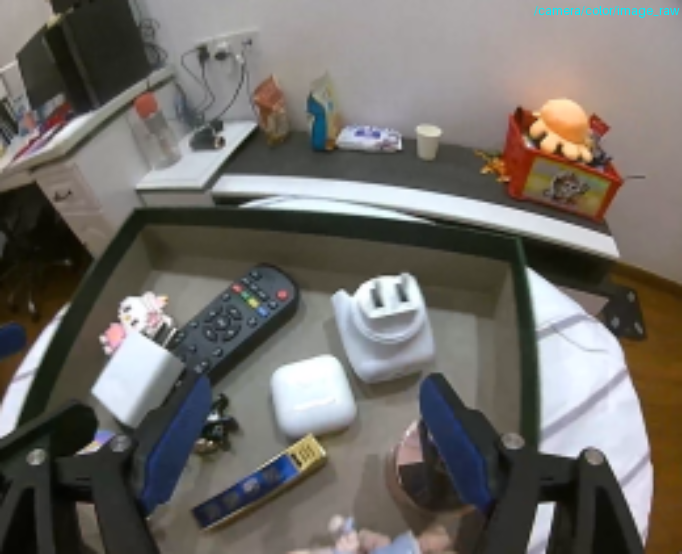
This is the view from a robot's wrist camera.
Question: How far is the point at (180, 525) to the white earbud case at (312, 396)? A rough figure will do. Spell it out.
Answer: Twelve centimetres

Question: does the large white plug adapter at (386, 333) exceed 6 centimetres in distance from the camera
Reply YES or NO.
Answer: YES

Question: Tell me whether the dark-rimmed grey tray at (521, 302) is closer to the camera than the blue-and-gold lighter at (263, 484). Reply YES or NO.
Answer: NO

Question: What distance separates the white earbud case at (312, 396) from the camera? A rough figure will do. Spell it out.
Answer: Sixteen centimetres

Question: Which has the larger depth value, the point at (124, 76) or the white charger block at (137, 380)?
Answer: The point at (124, 76)

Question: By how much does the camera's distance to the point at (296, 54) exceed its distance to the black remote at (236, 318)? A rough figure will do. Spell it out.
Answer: Sixty-three centimetres

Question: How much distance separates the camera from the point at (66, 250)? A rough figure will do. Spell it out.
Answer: One hundred thirty-four centimetres

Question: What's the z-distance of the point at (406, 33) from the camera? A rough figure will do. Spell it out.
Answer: Seventy centimetres

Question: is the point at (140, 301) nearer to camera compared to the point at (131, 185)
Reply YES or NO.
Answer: YES

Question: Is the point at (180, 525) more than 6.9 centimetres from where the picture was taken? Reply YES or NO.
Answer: YES

